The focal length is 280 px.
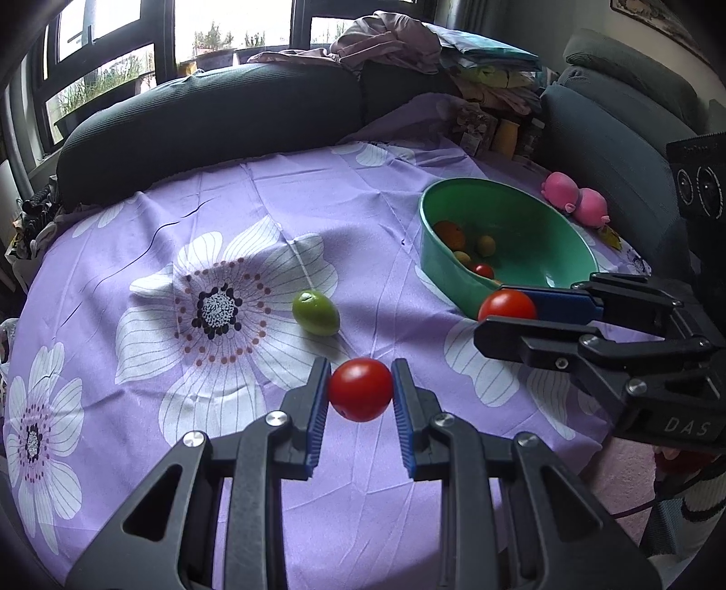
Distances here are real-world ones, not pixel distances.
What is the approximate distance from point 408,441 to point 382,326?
0.160 metres

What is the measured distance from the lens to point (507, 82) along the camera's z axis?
0.514 m

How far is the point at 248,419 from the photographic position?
18.0 centimetres

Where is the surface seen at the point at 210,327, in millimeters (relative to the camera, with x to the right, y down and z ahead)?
(-135, 27, 216)

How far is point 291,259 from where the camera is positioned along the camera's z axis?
0.256m

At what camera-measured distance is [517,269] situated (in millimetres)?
304

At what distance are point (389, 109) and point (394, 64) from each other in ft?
0.437

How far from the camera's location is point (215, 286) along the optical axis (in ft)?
0.757

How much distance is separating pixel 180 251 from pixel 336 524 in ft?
0.950

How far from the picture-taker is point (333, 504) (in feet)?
0.457

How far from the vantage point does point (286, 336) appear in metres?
0.232

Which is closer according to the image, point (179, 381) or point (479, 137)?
point (179, 381)

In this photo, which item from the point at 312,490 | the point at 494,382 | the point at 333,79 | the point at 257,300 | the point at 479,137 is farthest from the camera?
the point at 479,137

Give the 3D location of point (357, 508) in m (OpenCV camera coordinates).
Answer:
(-0.004, 0.131, 0.137)

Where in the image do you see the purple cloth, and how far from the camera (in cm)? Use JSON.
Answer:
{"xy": [136, 218], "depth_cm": 32.1}

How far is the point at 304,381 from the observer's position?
204 mm

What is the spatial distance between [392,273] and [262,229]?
0.154 meters

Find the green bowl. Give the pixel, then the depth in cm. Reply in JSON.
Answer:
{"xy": [454, 279], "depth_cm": 21.3}
